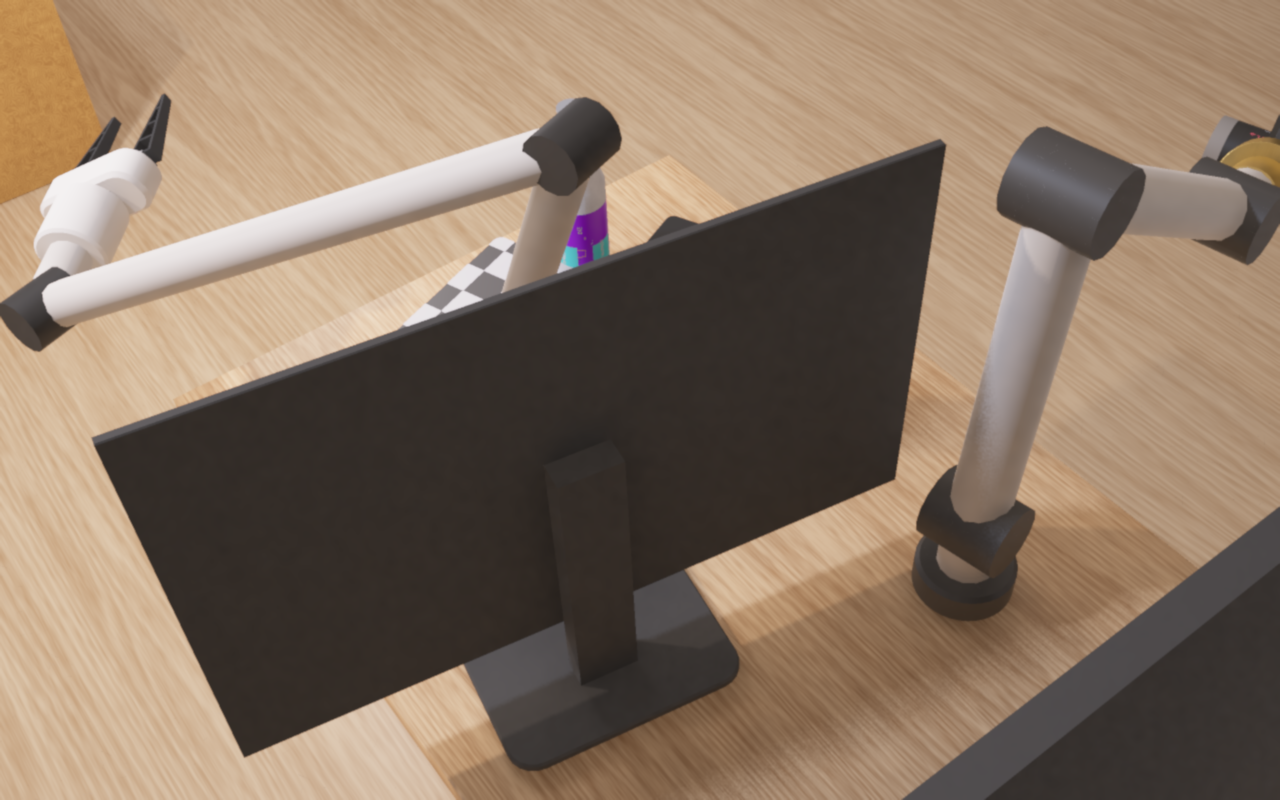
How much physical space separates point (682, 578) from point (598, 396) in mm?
331

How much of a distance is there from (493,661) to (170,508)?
415 millimetres

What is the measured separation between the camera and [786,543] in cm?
134.1

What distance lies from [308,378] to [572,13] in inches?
98.47

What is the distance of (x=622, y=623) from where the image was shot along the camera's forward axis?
1.20m

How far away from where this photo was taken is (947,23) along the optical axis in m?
3.15

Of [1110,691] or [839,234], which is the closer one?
[1110,691]

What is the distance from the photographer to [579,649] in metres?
1.19

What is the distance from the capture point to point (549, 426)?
3.365 ft

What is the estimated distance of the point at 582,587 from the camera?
44.60 inches

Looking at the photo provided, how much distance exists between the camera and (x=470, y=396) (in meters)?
0.97

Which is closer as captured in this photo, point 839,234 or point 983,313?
point 839,234

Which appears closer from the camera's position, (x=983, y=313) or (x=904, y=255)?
(x=904, y=255)

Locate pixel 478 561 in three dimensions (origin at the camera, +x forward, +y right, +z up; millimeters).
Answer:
(1093, -125, -125)

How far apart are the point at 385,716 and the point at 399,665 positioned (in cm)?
91.9

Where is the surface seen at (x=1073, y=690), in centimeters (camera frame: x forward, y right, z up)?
(59.4, 18.2, -12.2)

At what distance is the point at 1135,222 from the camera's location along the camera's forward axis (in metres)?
1.05
